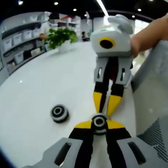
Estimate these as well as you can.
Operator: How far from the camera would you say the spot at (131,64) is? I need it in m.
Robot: 0.118
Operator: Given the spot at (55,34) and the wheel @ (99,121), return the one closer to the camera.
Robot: wheel @ (99,121)
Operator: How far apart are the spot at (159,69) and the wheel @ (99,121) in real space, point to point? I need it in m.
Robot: 0.219
